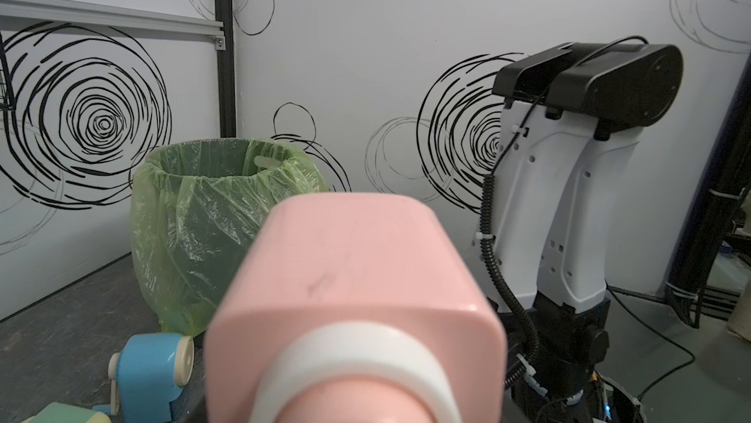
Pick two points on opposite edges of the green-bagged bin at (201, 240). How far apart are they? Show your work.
Actual size ≈ 26.4 cm
Opposite edges: (138, 285), (266, 140)
Apparent size = sqrt((266 - 138)^2 + (285 - 140)^2) = 193 px
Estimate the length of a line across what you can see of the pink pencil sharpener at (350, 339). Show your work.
Actual size ≈ 5.7 cm
Opposite edges: (205, 339), (506, 339)
Apparent size = 506 - 205 = 301 px
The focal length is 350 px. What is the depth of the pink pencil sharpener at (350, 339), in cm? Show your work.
Distance from the camera = focal length * actual size / apparent size = 350 * 5.7 / 301 = 6.6 cm
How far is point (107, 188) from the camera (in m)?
0.674
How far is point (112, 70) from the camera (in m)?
0.646
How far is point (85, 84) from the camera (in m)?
0.608
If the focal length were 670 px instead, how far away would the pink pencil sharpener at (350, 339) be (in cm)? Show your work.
Distance from the camera = focal length * actual size / apparent size = 670 * 5.7 / 301 = 12.7 cm
